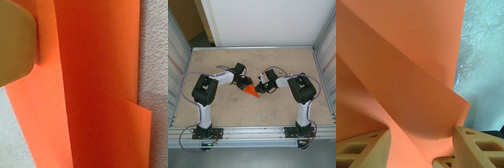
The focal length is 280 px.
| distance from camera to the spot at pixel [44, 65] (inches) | 3.3 |
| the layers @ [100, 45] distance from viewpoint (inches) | 2.9 |
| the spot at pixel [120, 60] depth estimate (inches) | 2.9 |
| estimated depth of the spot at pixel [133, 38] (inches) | 2.8 |
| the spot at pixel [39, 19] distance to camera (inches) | 3.2 |
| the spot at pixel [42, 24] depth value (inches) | 3.1 |
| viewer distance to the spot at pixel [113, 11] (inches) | 2.8 |
